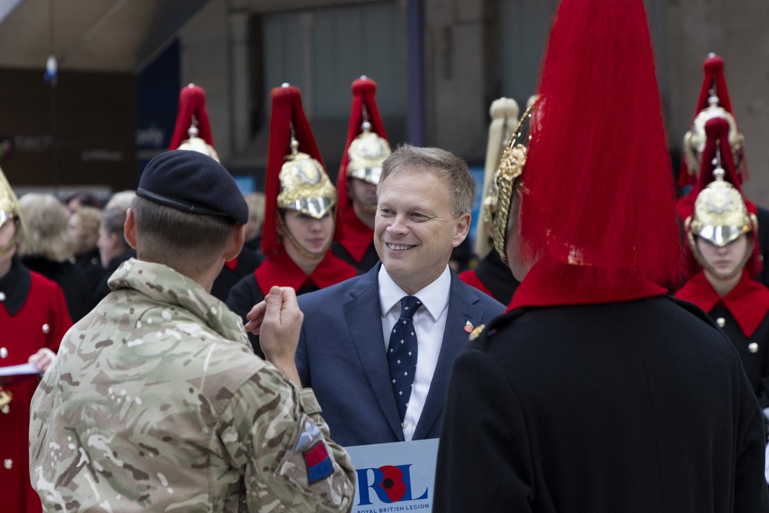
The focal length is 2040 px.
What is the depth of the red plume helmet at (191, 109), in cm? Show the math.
Opposite edges: (196, 84), (169, 149)
True span: about 41.1 cm
Span in pixels = sqrt((196 - 169)^2 + (149 - 84)^2) = 70 px
Depth = focal length * true span / span in pixels = 2040 * 41.1 / 70 = 1197.8 cm
